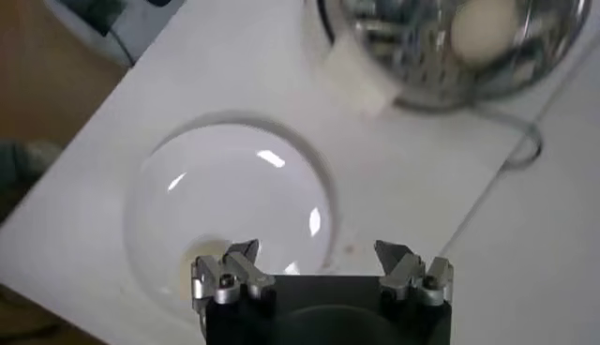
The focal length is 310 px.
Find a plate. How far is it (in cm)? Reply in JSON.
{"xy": [228, 186], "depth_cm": 48.1}
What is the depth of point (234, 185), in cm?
48.3
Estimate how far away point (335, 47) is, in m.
0.319
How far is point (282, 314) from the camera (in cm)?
13.4
